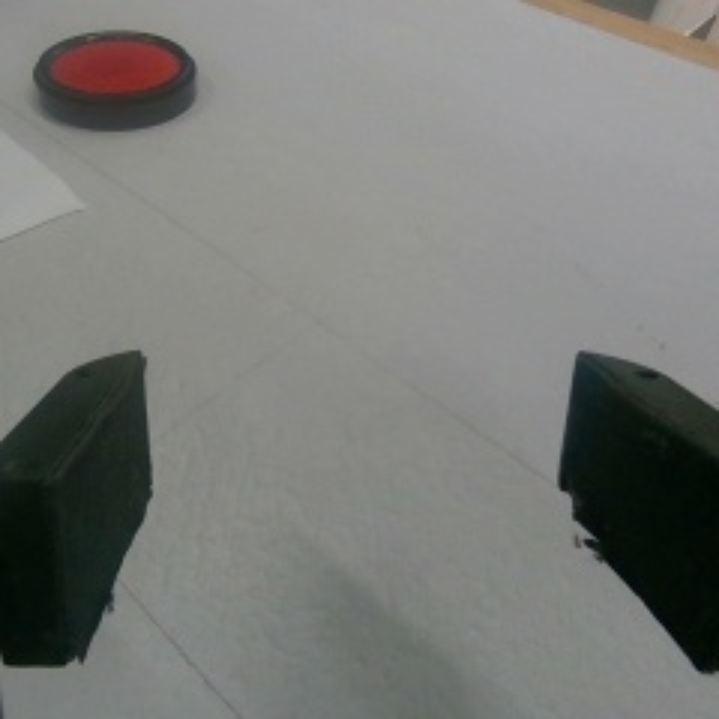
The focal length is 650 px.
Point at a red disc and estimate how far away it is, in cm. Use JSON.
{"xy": [124, 67], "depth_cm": 28.1}
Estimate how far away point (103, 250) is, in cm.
21.7
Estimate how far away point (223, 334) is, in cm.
19.4
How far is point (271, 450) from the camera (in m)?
0.17
